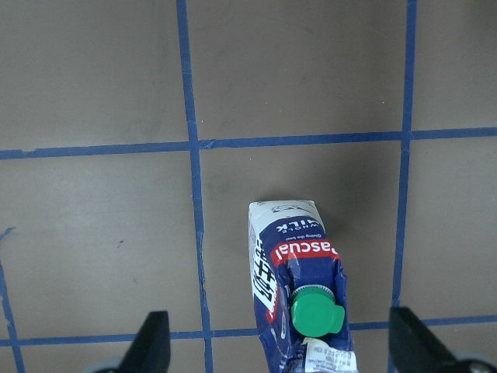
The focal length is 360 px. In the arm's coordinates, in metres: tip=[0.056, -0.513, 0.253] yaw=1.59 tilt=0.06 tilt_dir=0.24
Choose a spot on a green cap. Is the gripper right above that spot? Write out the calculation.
Green cap: at (316, 316)
Where the gripper would land: (259, 207)
Gap right in the image ≈ 0.031 m
Gap up in the image ≈ -0.042 m
Image right, in the arm's axes = (cos(yaw), sin(yaw)) = (cos(1.59), sin(1.59)) = (-0.019, 1.000)
Image up, in the arm's axes = (-sin(yaw), cos(yaw)) = (-1.000, -0.019)
Move = gap right · image right + gap up · image up = 0.031 · (-0.019, 1.000) + (-0.042) · (-1.000, -0.019) = (0.041, 0.032) m
Goal = tip + move = (0.056, -0.513) + (0.041, 0.032) = (0.097, -0.481) m
Distance to move = √(0.041² + 0.032²) = 0.052 m
Lined up (within 0.02 m)? 0.052 ≥ 0.02, so no
